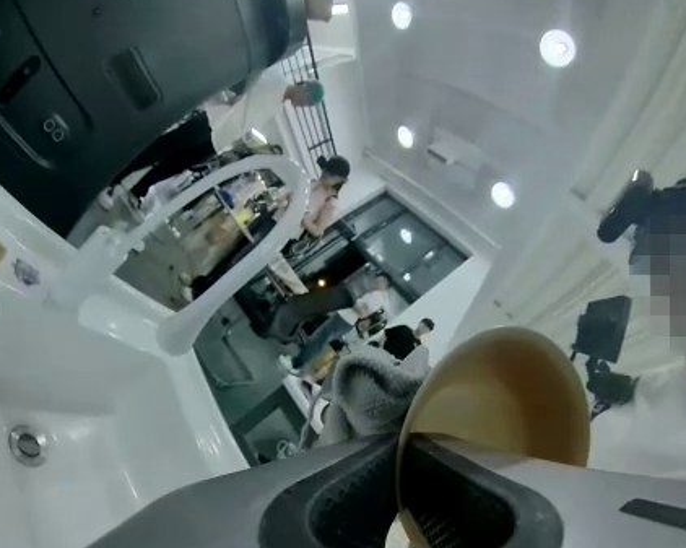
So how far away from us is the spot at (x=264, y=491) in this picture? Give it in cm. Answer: About 5.6 centimeters.
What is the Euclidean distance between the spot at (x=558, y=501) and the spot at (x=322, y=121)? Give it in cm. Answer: That's roughly 653.4 centimeters.
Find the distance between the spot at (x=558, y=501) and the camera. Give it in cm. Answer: Around 3.1 centimeters.
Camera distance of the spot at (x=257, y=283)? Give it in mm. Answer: Looks like 1672 millimeters.
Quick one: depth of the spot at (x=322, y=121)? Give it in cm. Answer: That's 547.4 centimeters.
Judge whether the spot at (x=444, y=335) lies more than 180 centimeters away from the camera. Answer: Yes.
